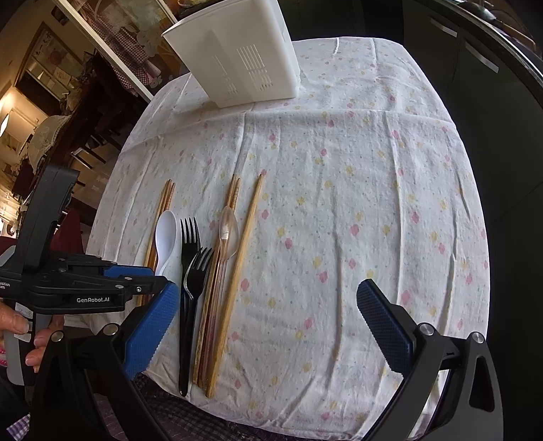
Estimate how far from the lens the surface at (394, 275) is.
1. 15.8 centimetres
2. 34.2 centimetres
1
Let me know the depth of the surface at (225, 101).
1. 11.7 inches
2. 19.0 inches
1
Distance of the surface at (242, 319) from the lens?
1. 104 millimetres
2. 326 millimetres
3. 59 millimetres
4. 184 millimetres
4
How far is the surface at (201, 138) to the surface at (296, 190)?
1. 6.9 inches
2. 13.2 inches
1
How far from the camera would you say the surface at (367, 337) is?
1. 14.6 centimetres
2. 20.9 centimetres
1
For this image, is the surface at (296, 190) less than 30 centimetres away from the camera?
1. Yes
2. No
1
